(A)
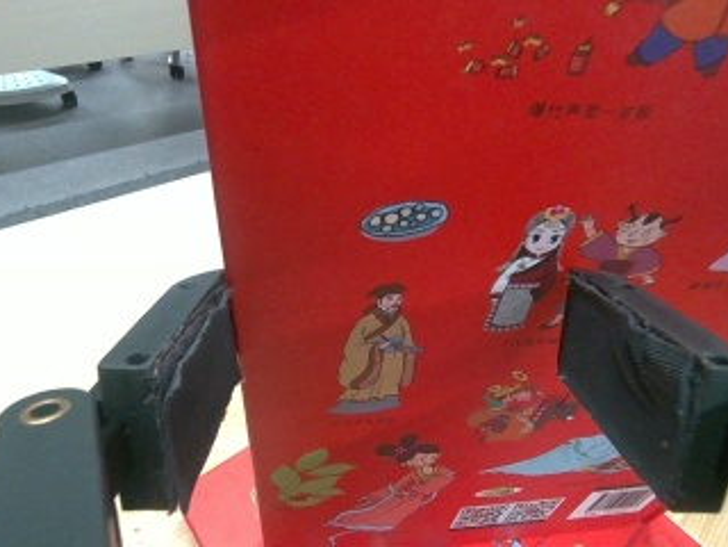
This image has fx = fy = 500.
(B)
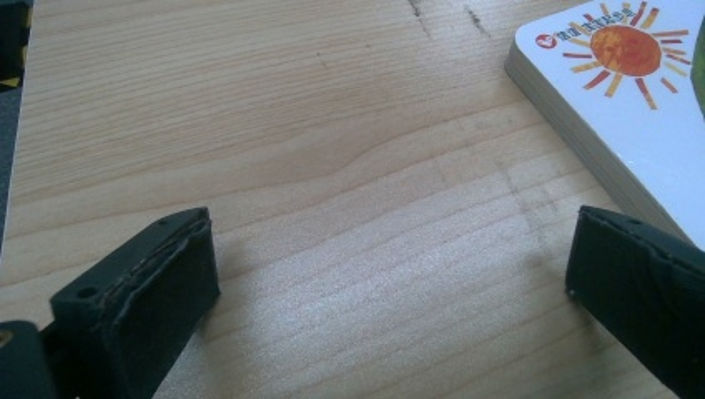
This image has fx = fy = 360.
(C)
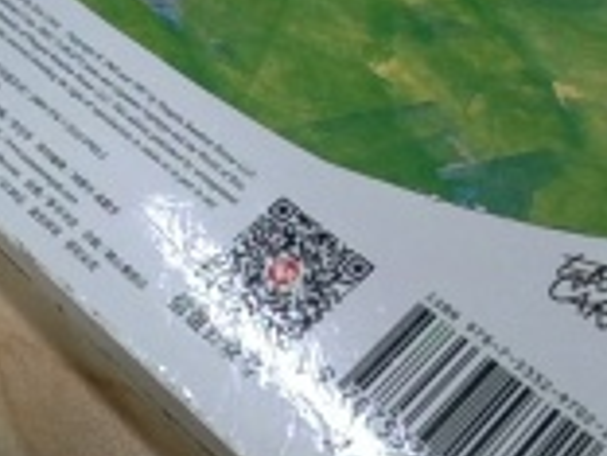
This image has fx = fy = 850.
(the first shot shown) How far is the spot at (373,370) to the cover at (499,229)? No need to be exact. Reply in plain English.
The actual distance between the spot at (373,370) and the cover at (499,229) is close to 0.05 meters.
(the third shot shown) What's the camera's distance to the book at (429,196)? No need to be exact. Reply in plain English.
The distance between the camera and the book at (429,196) comes out to 0.10 meters.
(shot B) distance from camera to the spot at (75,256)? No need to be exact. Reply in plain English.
The picture puts the spot at (75,256) at a depth of 0.10 meters.
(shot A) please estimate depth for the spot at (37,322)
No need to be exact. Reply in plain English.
The depth of the spot at (37,322) is 0.30 meters.
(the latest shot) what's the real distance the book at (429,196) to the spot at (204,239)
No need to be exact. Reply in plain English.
As the crow flies, the book at (429,196) to the spot at (204,239) is 0.03 meters.
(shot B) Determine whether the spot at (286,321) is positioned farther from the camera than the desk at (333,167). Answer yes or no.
no
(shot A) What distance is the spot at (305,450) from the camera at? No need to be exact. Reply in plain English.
The distance between the lens and the spot at (305,450) is 0.14 meters.
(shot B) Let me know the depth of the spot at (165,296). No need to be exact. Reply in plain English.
Along the camera's viewing axis, the spot at (165,296) is 0.07 meters out.
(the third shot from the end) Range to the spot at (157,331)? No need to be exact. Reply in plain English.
Seen from the camera, the spot at (157,331) lies at a depth of 0.07 meters.
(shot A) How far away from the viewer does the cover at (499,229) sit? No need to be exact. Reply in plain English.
Measured from the camera, the cover at (499,229) is 0.09 meters away.
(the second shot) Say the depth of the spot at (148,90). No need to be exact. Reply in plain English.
The distance from the camera to the spot at (148,90) is 0.13 meters.
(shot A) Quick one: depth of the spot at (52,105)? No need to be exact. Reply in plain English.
The camera is separated from the spot at (52,105) by 1.70 meters.
